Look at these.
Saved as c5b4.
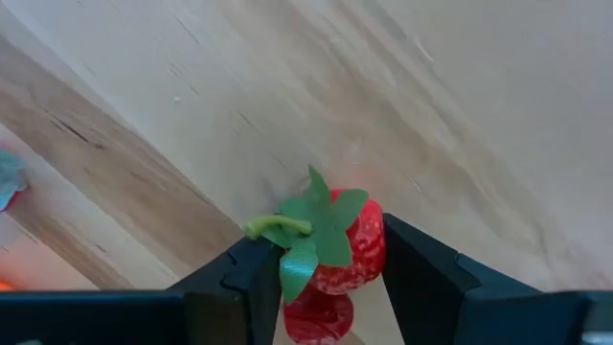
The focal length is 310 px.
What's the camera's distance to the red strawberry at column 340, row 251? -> 8.3 centimeters.
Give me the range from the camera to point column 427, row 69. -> 8.7 centimeters.
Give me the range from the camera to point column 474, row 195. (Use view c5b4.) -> 9.9 centimeters.
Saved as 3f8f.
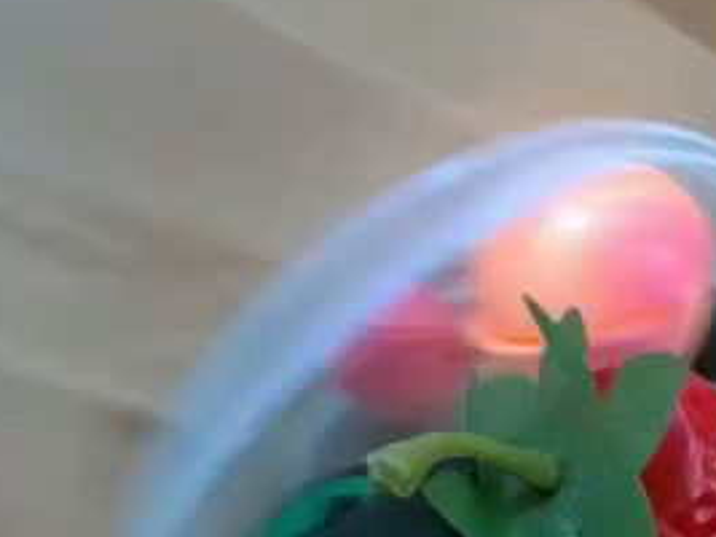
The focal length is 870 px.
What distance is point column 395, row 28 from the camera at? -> 19.4 centimeters.
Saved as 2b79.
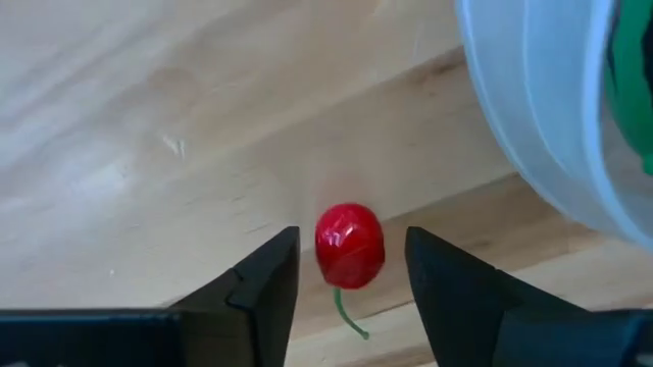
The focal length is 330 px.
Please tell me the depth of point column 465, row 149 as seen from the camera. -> 9.8 centimeters.
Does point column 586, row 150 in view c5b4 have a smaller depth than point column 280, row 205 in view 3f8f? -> Yep.
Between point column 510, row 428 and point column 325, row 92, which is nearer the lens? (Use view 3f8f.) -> Point column 510, row 428.
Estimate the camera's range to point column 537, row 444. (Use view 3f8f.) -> 8.5 centimeters.
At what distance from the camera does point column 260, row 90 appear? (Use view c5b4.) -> 9.9 centimeters.
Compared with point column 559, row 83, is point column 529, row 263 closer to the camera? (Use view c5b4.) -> Nope.
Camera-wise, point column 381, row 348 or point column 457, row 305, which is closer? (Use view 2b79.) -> Point column 457, row 305.
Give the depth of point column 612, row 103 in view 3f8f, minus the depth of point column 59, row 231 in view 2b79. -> 8.9 centimeters.
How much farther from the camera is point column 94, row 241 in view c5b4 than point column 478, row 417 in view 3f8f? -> 5.0 centimeters.
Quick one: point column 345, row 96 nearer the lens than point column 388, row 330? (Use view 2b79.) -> Yep.
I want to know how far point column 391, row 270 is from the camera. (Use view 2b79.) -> 12.4 centimeters.
